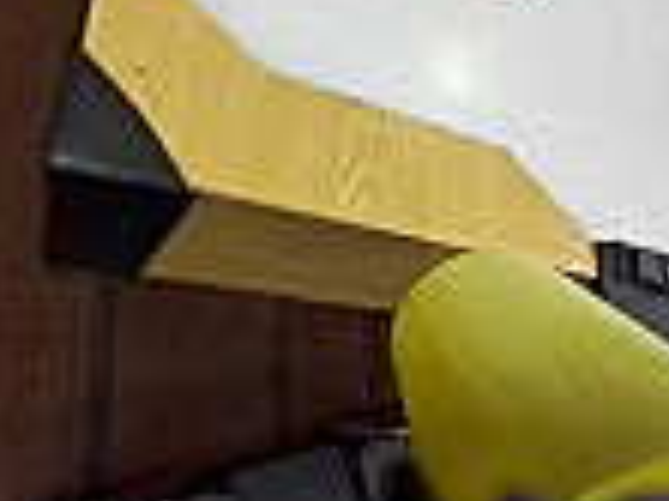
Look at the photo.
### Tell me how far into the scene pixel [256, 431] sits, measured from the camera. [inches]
38.9 in

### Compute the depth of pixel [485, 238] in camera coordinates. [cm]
26.4 cm

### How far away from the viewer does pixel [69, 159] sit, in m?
0.192 m

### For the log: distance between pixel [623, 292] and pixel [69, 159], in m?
0.274 m

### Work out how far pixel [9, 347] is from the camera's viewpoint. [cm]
84.2 cm

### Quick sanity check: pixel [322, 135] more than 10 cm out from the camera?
Yes

